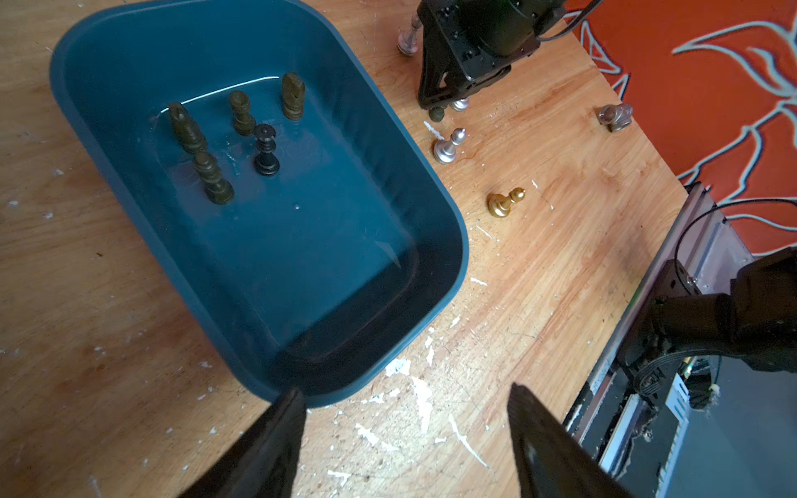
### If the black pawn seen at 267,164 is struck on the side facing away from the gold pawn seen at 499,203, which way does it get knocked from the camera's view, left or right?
right

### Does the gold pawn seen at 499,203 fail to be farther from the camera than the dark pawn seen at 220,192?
no

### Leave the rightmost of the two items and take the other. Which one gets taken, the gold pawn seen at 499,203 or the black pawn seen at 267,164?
the black pawn

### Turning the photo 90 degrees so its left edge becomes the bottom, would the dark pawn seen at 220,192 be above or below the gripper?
below

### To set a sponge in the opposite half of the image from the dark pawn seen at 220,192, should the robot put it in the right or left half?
right

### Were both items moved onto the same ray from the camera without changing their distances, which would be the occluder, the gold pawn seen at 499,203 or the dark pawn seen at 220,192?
the dark pawn

